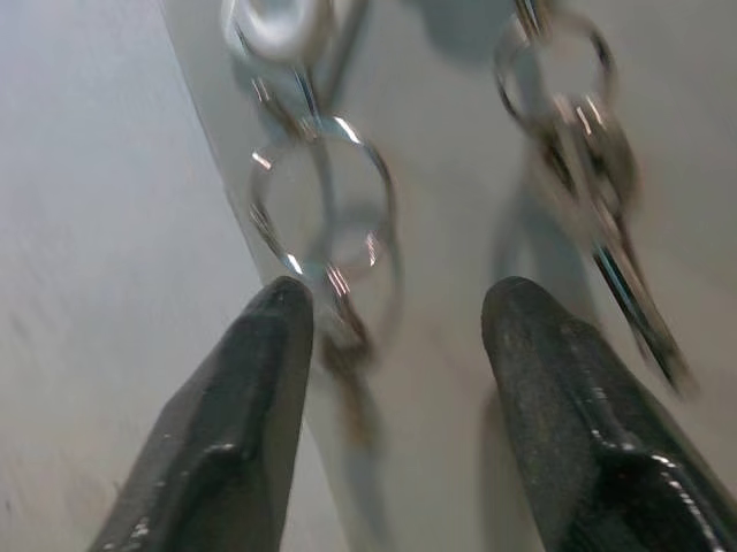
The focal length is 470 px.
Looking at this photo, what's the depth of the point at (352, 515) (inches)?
Maybe 6.0 in.
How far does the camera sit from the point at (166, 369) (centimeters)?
Depth: 19.4 cm.
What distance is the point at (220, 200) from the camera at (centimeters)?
14.6 cm.
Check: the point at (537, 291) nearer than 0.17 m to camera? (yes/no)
Yes.
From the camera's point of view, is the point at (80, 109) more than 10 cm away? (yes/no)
Yes.
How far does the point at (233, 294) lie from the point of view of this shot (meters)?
0.157 m or so.
